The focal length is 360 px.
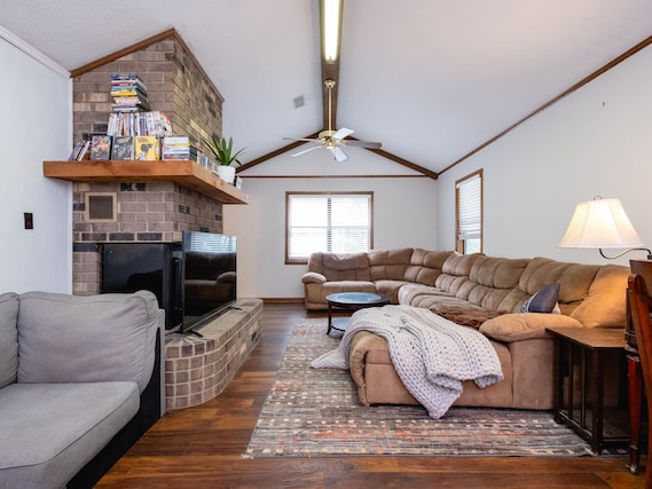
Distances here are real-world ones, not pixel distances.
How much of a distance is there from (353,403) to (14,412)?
1.74 meters

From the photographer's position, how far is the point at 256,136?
5502 mm

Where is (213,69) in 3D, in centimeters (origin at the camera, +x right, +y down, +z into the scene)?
(-106, -165, 340)

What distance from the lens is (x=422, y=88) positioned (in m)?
3.95

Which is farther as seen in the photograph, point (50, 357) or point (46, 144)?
point (46, 144)

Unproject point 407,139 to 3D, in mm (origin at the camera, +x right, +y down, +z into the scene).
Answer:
(1271, -1647, 5638)

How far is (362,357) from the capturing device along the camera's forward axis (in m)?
2.34

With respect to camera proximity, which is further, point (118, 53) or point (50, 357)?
point (118, 53)

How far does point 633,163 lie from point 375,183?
4.47 metres

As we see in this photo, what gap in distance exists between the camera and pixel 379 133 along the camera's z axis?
582 centimetres

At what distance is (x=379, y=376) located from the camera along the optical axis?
2.32 meters

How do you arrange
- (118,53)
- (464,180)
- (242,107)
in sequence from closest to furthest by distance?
(118,53) → (242,107) → (464,180)

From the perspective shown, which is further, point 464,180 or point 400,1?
point 464,180

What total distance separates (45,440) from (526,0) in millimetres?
3394

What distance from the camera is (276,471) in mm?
1688

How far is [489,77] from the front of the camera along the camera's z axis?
11.0 feet

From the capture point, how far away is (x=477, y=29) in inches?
110

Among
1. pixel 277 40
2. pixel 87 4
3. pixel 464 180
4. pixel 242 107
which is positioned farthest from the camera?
pixel 464 180

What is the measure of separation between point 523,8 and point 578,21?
360mm

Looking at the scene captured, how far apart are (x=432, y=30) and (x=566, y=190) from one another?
5.97ft

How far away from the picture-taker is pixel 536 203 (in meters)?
3.67

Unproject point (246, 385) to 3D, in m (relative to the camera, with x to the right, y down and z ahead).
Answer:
(-0.59, 1.05, 2.70)

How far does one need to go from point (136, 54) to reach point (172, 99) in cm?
44
